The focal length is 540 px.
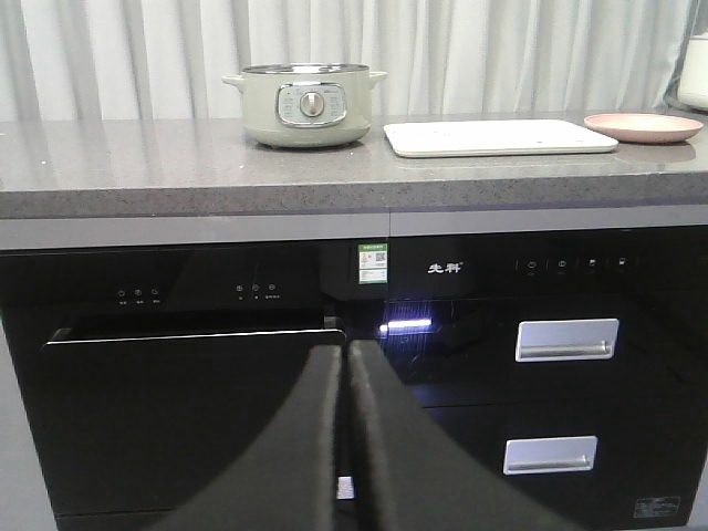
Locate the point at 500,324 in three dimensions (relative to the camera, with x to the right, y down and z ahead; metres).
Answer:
(0.257, 0.135, 0.886)

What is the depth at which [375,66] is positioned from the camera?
133.2 centimetres

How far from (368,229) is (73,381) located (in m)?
0.523

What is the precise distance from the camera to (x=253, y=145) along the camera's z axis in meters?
1.024

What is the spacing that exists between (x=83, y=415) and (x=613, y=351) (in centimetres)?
87.4

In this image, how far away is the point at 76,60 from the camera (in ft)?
4.363

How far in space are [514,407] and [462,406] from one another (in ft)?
0.298

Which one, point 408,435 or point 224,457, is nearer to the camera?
point 408,435

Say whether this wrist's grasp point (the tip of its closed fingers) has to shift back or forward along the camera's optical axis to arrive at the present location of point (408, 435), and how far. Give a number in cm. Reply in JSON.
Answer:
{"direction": "back", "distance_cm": 4.1}

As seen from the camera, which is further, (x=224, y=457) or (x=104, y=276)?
(x=224, y=457)

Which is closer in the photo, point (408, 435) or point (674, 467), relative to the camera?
point (408, 435)

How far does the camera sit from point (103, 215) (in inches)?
30.66

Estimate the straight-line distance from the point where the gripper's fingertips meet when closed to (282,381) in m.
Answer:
0.802

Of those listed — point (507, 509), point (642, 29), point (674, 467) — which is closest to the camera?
point (507, 509)

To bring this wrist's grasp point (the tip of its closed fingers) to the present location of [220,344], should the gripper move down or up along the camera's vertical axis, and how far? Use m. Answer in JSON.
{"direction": "down", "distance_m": 0.131}

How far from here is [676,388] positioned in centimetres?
94.7

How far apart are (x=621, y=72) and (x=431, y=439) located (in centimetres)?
152.3

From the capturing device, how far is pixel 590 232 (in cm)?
83.5

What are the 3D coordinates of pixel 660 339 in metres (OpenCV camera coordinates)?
(0.526, 0.161, 0.909)

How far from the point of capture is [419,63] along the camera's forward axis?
1.322m

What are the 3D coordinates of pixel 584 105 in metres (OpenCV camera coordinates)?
(0.617, -0.344, 1.398)

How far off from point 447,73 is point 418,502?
1379 mm

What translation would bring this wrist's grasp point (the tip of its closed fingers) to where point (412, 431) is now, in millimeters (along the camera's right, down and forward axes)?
(10, -2, -40)

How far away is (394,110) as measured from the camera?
138.3 centimetres

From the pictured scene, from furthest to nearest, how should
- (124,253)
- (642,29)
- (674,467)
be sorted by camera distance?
(642,29)
(674,467)
(124,253)

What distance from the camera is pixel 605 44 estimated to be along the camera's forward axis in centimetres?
135.3

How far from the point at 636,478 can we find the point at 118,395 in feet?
3.061
